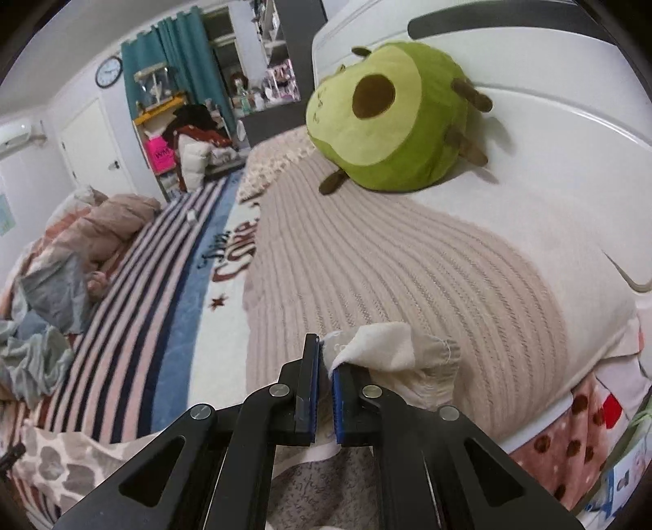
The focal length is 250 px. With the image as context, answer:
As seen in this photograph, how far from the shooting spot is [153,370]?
315 mm

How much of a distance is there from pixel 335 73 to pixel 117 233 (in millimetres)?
970

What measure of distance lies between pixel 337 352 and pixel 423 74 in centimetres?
38.0

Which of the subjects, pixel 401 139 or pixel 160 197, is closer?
pixel 401 139

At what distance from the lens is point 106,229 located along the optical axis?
27.90 inches

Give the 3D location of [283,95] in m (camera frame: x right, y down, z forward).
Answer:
(-0.200, -1.012, 1.123)

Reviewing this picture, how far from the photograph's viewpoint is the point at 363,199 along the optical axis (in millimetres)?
372

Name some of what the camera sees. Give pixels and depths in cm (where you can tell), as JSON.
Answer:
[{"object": "green avocado-shaped plush toy", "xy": [387, 118], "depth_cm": 30.5}, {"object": "white headboard", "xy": [549, 102]}, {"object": "round wall clock", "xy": [108, 72]}]

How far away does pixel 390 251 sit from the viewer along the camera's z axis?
0.239 metres

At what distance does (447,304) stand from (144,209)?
119.7 centimetres

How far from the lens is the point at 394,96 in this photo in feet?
0.947

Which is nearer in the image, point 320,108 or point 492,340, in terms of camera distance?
point 492,340

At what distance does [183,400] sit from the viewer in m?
0.269

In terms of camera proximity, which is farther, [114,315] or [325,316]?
[114,315]

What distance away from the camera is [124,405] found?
0.265m

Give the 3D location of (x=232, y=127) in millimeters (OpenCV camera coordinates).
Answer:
(-944, -1628, 2261)

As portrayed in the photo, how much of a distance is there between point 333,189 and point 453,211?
0.732ft

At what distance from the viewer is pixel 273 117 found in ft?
3.703
